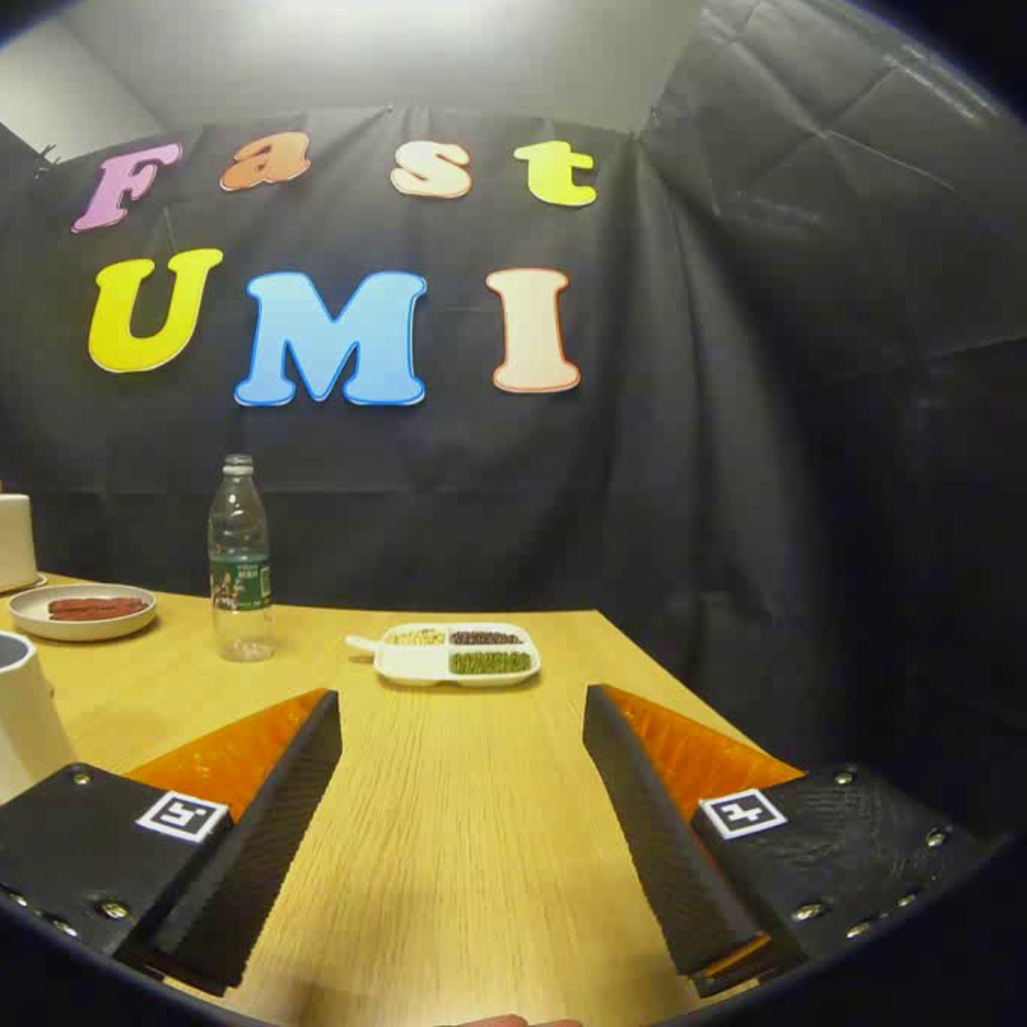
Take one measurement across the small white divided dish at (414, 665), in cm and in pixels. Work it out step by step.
True span ≈ 14.4 cm
Edge pixels: (373, 654), (538, 654)
Span in the image = 538 - 373 = 165 px
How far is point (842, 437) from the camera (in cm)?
56.2
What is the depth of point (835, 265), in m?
0.530
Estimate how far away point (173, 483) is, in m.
0.744
